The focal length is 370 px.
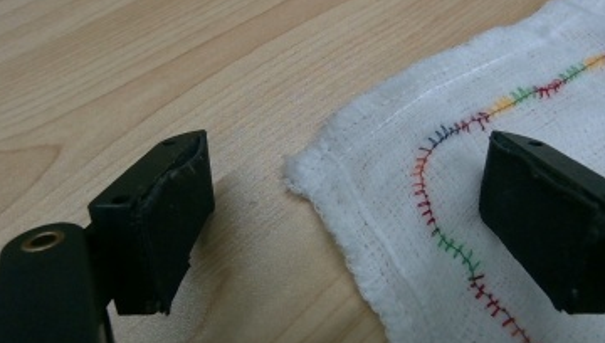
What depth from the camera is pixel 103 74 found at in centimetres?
12.1

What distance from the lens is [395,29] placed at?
12.8 cm

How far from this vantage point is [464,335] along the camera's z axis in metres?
0.079

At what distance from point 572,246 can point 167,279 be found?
0.250 feet

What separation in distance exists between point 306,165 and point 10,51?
0.354 ft

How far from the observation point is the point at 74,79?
4.72 inches

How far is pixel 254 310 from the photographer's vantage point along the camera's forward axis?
91 millimetres

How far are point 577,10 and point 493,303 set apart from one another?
122 mm

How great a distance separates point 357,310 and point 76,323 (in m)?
0.062

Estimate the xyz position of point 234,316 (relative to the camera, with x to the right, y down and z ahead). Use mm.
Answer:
(-17, 36, 91)

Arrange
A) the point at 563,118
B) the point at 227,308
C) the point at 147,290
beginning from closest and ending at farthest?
the point at 147,290 < the point at 227,308 < the point at 563,118

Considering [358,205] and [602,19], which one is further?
[602,19]

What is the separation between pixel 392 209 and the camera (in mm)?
97

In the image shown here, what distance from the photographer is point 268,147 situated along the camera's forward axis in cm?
11.0

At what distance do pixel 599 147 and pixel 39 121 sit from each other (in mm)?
172

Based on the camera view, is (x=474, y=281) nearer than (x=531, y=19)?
Yes

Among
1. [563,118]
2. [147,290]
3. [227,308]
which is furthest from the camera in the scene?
[563,118]

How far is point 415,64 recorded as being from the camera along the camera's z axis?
12.1cm

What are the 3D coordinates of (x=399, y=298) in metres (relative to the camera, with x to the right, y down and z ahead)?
(0.024, 0.032, 0.090)

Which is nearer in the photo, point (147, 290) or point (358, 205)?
point (147, 290)

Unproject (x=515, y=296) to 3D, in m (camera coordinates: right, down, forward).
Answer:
(0.049, 0.029, 0.082)

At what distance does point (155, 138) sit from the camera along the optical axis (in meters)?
0.111

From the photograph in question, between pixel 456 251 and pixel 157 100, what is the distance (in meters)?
0.098
